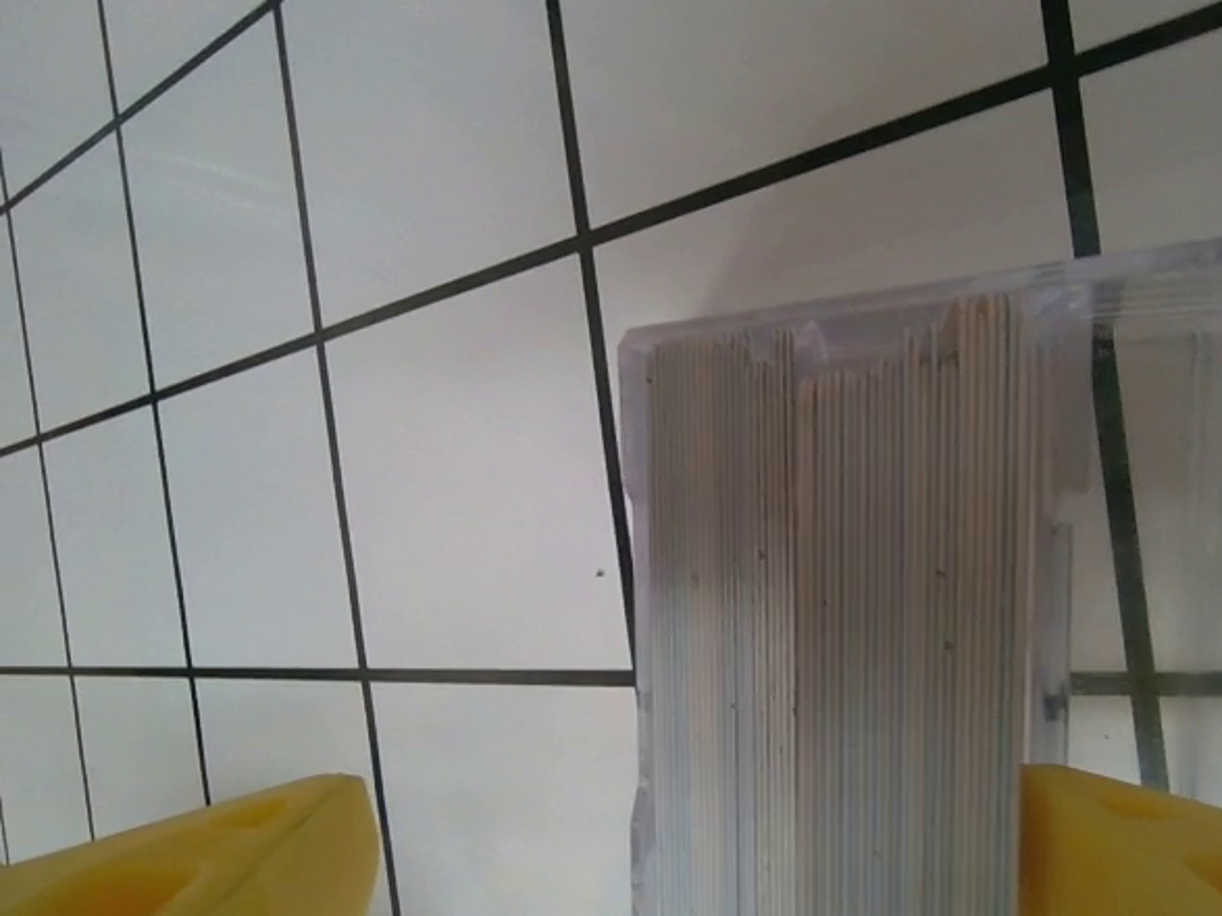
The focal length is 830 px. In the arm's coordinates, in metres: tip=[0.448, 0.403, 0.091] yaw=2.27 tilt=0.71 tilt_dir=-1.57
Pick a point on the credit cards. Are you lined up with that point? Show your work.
Credit cards: at (833, 648)
Spot straight below the gripper: (760, 764)
Error right in the picture: about 0.012 m
Error up in the picture: about 0.017 m
Picture right, in the arm's axes = (cos(yaw), sin(yaw)) = (cos(2.27), sin(2.27)) = (-0.644, 0.765)
Picture up, in the arm's axes = (-sin(yaw), cos(yaw)) = (-0.765, -0.644)
Move = error right * picture right + error up * picture up = 0.012 * (-0.644, 0.765) + 0.017 * (-0.765, -0.644) = (-0.021, -0.002) m
Target = tip + move = (0.448, 0.403) + (-0.021, -0.002) = (0.427, 0.401) m
Distance to move = sqrt((-0.021)^2 + (-0.002)^2) = 0.021 m
Lined up (within 0.02 m)? 0.021 >= 0.02, so no
